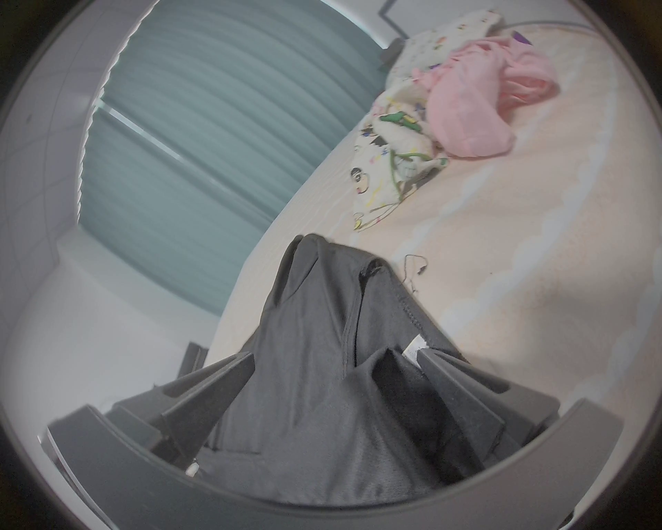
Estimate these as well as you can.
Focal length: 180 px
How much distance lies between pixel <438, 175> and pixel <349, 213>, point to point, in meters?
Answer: 0.144 meters
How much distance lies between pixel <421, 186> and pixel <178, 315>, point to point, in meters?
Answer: 2.542 meters
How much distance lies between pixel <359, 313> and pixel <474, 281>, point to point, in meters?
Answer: 0.089 meters
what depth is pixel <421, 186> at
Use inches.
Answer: 6.8 inches
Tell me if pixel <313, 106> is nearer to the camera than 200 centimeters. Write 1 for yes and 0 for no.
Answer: 1
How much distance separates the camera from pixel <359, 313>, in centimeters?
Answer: 14.5 centimeters
